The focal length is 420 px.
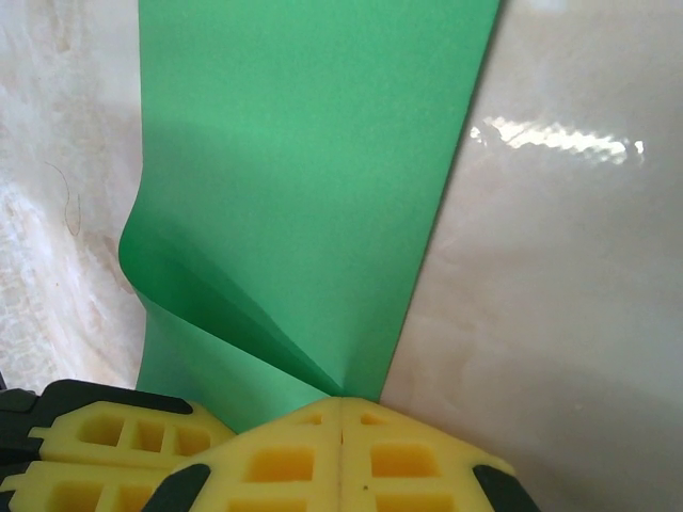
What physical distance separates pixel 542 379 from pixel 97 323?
189 mm

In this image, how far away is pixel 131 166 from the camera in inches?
5.16

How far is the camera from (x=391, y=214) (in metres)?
0.07

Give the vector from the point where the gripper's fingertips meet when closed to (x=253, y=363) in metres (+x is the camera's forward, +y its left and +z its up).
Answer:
(0.019, 0.024, 0.008)

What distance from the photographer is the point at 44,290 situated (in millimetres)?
233

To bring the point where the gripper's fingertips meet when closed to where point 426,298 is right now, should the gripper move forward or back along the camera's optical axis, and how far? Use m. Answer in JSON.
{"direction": "back", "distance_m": 0.018}

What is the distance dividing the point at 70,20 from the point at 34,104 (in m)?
0.06

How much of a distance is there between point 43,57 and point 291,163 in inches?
5.18

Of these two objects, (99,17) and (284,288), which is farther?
(99,17)

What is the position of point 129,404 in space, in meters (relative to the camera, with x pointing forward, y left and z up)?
(0.120, 0.061, -0.041)

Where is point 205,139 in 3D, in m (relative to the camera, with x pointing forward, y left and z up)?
(0.104, 0.034, 0.030)

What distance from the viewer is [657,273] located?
53 mm

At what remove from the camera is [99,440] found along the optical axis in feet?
0.37

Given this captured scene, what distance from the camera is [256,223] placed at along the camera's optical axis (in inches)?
3.91

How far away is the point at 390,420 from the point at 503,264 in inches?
1.41

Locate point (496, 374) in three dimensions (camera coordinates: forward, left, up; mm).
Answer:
(70, -26, -19)

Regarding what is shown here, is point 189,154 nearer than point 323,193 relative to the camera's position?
No

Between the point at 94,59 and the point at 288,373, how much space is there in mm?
114

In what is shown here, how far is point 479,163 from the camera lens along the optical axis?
0.207ft

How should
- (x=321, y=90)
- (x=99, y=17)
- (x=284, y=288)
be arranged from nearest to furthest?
(x=321, y=90) → (x=284, y=288) → (x=99, y=17)

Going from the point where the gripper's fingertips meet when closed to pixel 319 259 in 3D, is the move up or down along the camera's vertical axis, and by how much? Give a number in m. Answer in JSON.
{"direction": "up", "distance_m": 0.035}

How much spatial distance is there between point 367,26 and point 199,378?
0.365ft

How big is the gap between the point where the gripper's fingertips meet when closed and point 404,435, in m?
0.02

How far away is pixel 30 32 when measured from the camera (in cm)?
15.5

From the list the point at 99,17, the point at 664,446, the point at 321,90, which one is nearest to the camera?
the point at 664,446

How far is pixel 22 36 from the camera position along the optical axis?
16.0cm

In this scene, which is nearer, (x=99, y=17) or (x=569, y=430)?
(x=569, y=430)
